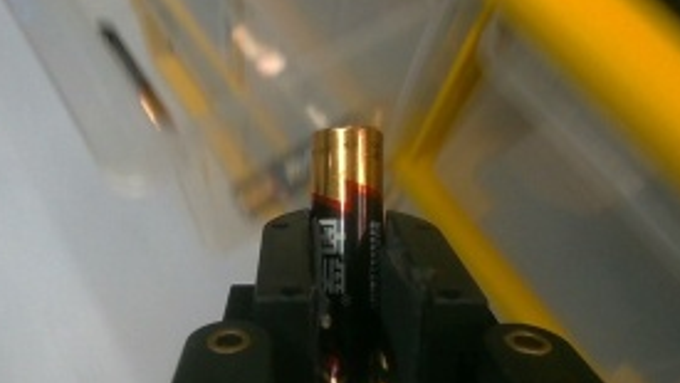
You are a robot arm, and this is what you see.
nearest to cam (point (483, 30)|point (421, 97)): Point (483, 30)
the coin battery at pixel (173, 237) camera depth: Not found
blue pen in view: No
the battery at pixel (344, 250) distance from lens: 8.7 cm
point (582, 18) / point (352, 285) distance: 6.4 cm
